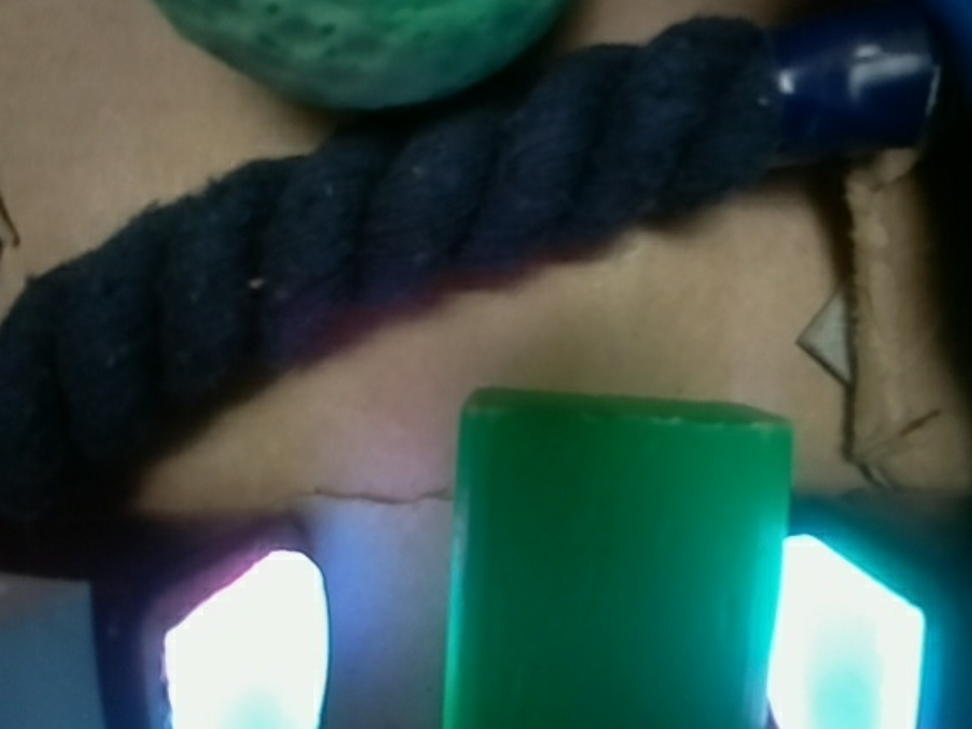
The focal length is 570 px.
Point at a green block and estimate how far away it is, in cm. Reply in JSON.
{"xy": [619, 533], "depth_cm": 5.0}
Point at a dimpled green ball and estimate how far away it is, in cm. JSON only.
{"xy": [343, 16], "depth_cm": 3.6}
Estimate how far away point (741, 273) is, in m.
0.060
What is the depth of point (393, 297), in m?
0.051
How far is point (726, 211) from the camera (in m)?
0.060
